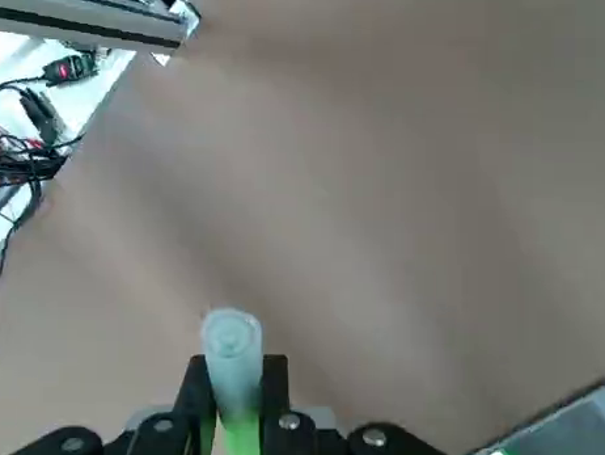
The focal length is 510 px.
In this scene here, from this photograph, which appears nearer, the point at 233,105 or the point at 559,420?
the point at 559,420

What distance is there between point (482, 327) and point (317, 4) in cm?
38.1

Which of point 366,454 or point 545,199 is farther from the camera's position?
point 545,199

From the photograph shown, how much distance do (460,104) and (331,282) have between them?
241 mm

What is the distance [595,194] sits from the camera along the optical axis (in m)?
0.478

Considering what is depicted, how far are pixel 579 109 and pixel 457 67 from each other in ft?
0.375

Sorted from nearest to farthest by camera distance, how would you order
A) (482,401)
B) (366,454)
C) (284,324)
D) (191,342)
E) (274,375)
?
(366,454), (274,375), (482,401), (284,324), (191,342)

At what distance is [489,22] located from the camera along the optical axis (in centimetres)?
47.7

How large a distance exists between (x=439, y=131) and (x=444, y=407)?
300mm

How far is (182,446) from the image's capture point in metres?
0.106

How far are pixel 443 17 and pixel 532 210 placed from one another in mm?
205

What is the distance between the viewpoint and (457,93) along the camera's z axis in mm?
501

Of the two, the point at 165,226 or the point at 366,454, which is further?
the point at 165,226

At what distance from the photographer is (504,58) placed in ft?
1.572

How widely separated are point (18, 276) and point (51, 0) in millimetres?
548

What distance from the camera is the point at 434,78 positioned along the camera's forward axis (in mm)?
506

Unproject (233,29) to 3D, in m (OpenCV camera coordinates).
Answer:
(-0.081, -0.231, 0.575)

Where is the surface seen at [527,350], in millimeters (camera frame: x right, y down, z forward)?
(224, 123, 530)

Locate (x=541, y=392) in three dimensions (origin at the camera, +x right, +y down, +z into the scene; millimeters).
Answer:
(239, 165, 534)

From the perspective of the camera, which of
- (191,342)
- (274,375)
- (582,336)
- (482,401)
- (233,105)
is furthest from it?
(191,342)

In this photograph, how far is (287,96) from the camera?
1.863 feet

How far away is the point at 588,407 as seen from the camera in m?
0.516

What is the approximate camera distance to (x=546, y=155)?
485 millimetres
